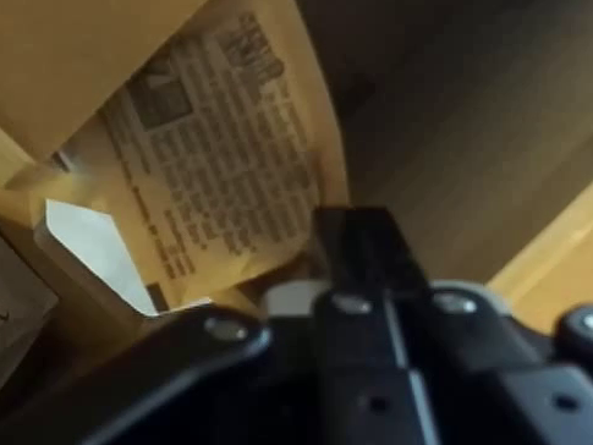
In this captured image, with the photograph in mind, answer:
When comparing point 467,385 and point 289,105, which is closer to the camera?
point 467,385

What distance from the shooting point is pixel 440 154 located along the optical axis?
250mm

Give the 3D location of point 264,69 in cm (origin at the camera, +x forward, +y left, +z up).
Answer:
(17.3, 0.6, 3.0)

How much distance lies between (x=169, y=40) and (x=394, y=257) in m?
0.062

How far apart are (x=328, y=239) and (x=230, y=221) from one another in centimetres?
3.2

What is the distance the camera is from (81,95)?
0.538 feet

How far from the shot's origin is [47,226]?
0.309 metres

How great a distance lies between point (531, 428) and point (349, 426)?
1.9cm

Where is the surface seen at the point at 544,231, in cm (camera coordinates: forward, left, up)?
(18.8, -4.9, -0.1)

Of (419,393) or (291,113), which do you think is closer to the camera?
(419,393)

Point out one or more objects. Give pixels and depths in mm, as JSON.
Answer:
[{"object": "brown sachet", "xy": [214, 143], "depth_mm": 177}]

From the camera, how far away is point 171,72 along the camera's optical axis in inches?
6.81

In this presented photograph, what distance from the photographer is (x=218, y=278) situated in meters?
0.184

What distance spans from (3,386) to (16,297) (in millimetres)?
46

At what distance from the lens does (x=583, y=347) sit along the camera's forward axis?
12.3 cm

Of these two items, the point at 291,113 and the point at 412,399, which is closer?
the point at 412,399

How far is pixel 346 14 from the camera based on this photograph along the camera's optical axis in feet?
1.046

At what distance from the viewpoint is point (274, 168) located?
7.03 inches
